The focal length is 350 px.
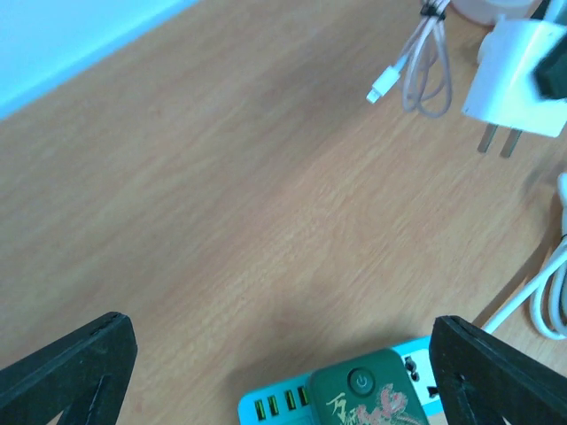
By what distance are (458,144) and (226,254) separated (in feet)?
0.879

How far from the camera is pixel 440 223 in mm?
330

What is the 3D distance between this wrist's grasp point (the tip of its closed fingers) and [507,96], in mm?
141

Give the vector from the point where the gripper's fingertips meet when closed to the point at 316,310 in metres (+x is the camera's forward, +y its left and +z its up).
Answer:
(0.200, -0.030, -0.052)

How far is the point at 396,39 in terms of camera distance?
0.430 meters

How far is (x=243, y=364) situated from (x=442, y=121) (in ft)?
1.052

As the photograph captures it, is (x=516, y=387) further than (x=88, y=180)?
No

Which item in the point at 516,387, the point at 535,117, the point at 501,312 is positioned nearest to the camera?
the point at 516,387

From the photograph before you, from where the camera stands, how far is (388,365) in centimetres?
19.7

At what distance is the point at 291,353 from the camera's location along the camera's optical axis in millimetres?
281

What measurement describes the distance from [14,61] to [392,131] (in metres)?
0.416

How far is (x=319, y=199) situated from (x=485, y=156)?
18.5 centimetres

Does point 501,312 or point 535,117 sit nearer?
point 535,117

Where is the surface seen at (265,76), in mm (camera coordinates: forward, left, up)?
(400, 18, 154)

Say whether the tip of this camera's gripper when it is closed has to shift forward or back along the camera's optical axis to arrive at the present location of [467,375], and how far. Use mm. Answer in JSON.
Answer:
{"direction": "back", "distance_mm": 18}

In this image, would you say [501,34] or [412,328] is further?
[412,328]

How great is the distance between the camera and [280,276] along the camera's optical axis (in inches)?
12.05

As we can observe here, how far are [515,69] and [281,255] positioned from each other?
219 millimetres

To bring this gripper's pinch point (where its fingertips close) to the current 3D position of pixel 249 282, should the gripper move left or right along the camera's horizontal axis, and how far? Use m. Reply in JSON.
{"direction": "left", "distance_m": 0.028}

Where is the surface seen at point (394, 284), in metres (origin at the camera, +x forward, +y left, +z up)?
(0.305, -0.101, -0.066)

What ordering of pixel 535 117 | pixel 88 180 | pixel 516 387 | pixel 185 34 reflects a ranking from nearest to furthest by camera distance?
pixel 516 387 < pixel 535 117 < pixel 88 180 < pixel 185 34

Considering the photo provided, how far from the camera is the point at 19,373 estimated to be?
0.199ft

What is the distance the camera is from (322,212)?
33.2 centimetres

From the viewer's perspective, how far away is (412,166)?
0.355 m

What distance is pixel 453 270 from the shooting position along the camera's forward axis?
0.311 m

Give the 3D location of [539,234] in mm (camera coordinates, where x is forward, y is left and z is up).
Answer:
(327, -247, -23)

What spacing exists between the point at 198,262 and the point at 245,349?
85 millimetres
